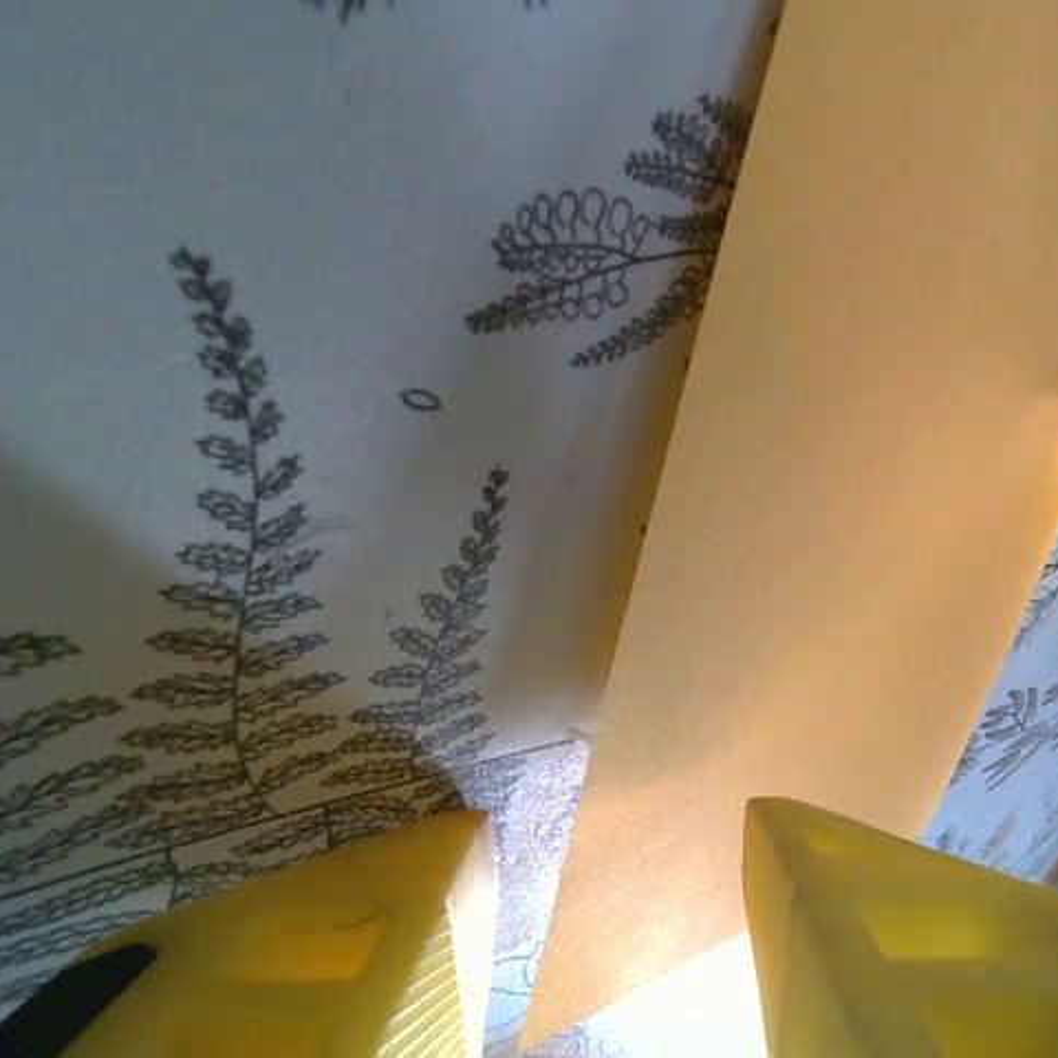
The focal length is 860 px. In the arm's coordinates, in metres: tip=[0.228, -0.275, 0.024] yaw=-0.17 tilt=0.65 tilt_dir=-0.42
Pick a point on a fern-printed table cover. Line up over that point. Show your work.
Fern-printed table cover: pixel (296, 303)
Going straight down, the gripper lands at: (576, 794)
Gap right in the image ≈ -0.019 m
Gap up in the image ≈ 0.064 m
Image right, in the arm's axes = (cos(yaw), sin(yaw)) = (cos(-0.17), sin(-0.17)) = (0.986, -0.169)
Image up, in the arm's axes = (-sin(yaw), cos(yaw)) = (0.169, 0.986)
Move = gap right · image right + gap up · image up = -0.019 · (0.986, -0.169) + 0.064 · (0.169, 0.986) = (-0.008, 0.066) m
New position = tip + move = (0.228, -0.275) + (-0.008, 0.066) = (0.220, -0.209) m
Distance to move = √((-0.008)² + 0.066²) = 0.066 m
Lined up already (within 0.02 m)? 0.066 ≥ 0.02, so no
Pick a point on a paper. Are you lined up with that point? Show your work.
Paper: pixel (990, 192)
Going straight down, the gripper lands at: (576, 794)
Gap right in the image ≈ 0.054 m
Gap up in the image ≈ 0.060 m
Image right, in the arm's axes = (cos(yaw), sin(yaw)) = (cos(-0.17), sin(-0.17)) = (0.986, -0.169)
Image up, in the arm's axes = (-sin(yaw), cos(yaw)) = (0.169, 0.986)
Move = gap right · image right + gap up · image up = 0.054 · (0.986, -0.169) + 0.060 · (0.169, 0.986) = (0.063, 0.050) m
New position = tip + move = (0.228, -0.275) + (0.063, 0.050) = (0.291, -0.225) m
Distance to move = √(0.063² + 0.050²) = 0.080 m
Lined up (within 0.02 m)? 0.080 ≥ 0.02, so no
